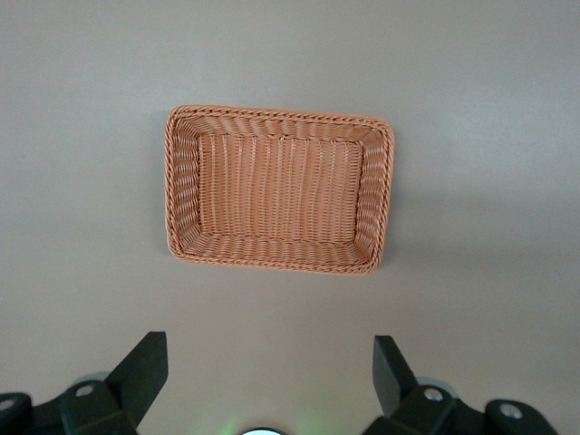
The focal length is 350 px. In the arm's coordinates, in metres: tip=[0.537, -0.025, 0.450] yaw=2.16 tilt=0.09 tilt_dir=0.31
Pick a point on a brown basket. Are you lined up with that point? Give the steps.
Brown basket: at (278, 189)
Going straight down, the gripper lands at: (293, 212)
Offset right in the picture ≈ -0.024 m
Offset up in the picture ≈ 0.040 m
Picture right, in the arm's axes = (cos(yaw), sin(yaw)) = (cos(2.16), sin(2.16)) = (-0.556, 0.831)
Picture up, in the arm's axes = (-sin(yaw), cos(yaw)) = (-0.831, -0.556)
Move = offset right · picture right + offset up · picture up = -0.024 · (-0.556, 0.831) + 0.040 · (-0.831, -0.556) = (-0.020, -0.042) m
Target = tip + move = (0.537, -0.025) + (-0.020, -0.042) = (0.517, -0.067) m
Length of the move = √((-0.020)² + (-0.042)²) = 0.047 m
Lined up (within 0.02 m)? 0.047 ≥ 0.02, so no
